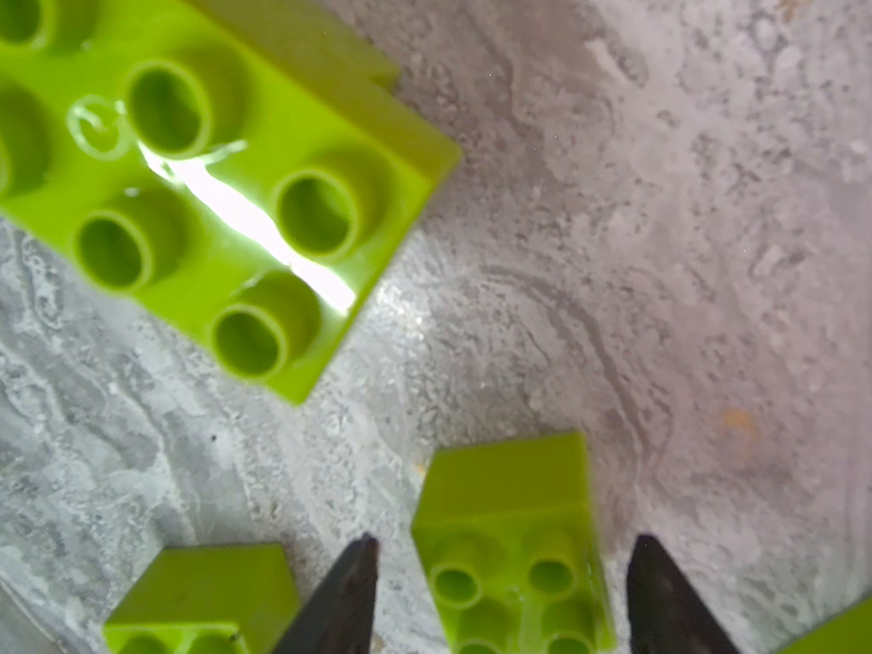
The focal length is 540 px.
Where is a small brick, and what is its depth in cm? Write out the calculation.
Pixel: (511, 557)
Endpoints: (425, 573), (597, 547)
Span in pixels = sqrt((597 - 425)^2 + (573 - 547)^2) = 174 px
True span ≈ 3.0 cm
Distance from the camera = focal length * true span / span in pixels = 540 * 3.0 / 174 = 9.3 cm
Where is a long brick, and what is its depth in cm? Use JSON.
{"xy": [96, 98], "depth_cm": 5.5}
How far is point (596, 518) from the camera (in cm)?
11.4
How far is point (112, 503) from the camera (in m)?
0.127
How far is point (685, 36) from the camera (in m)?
0.083
